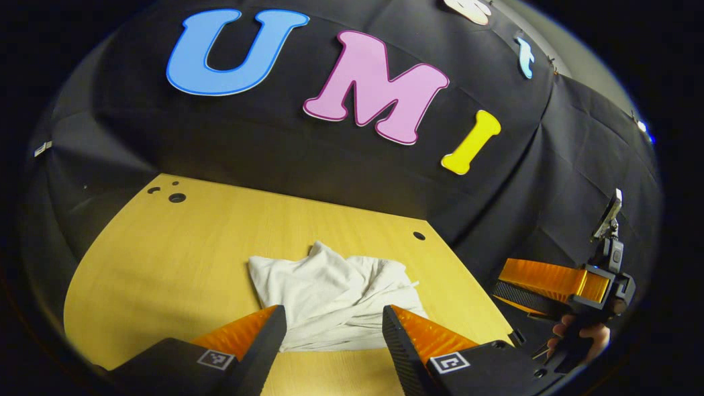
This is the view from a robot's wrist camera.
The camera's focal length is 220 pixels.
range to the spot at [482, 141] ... 627 millimetres
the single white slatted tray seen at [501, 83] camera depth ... not visible
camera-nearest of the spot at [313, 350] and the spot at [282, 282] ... the spot at [313, 350]
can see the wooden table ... yes
